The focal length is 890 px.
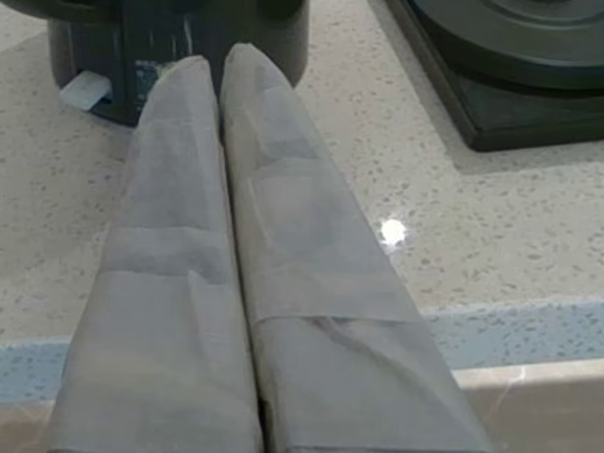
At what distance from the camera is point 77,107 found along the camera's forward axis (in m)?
0.437

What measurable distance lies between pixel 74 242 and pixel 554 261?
0.643 ft

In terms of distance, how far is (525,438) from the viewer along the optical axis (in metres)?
1.330

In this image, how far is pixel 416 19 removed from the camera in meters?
0.489

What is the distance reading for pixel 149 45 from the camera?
0.388 m

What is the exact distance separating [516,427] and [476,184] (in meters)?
0.992

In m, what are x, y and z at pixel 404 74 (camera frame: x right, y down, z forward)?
(0.050, -0.080, 0.474)

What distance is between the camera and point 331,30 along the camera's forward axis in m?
0.501

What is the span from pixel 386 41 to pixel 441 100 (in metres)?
0.057

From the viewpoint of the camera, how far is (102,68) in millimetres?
405

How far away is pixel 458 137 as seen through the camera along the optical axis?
0.440 metres

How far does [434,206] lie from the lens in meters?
0.403

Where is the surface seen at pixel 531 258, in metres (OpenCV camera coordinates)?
(0.089, 0.011, 0.386)

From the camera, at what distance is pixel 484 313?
14.35 inches

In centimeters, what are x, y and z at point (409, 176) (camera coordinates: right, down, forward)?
(4.6, -2.4, 41.7)
